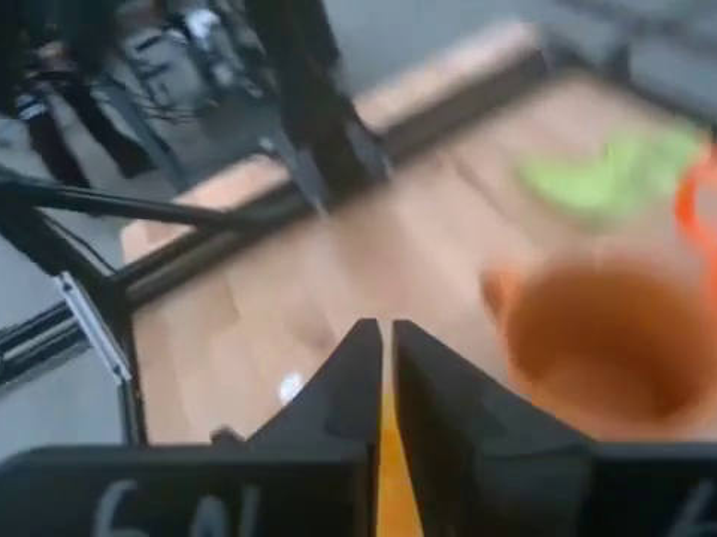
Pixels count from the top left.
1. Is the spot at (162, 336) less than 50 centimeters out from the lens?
no
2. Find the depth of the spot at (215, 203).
about 73.7 centimeters
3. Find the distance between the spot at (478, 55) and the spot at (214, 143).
about 162.4 centimeters
